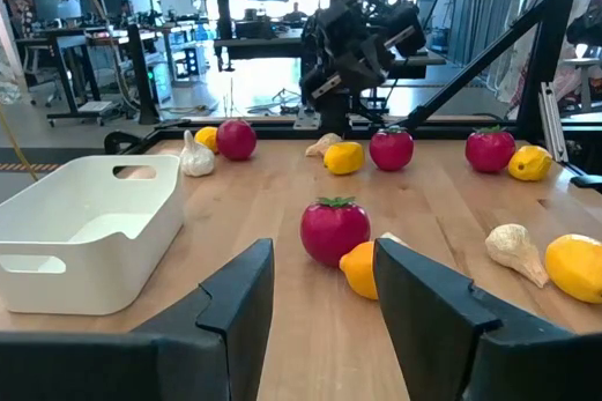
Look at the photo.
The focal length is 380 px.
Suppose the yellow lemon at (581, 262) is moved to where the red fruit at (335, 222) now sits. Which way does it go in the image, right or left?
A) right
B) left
B) left

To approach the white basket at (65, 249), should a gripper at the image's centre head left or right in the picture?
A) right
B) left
B) left

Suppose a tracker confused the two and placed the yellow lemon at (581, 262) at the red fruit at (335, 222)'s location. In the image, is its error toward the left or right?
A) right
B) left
B) left

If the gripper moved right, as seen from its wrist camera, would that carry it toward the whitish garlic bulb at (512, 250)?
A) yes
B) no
A) yes

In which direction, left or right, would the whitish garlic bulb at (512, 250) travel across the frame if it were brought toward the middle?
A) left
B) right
A) left

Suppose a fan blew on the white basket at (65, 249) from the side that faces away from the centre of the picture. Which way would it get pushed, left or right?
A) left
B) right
B) right

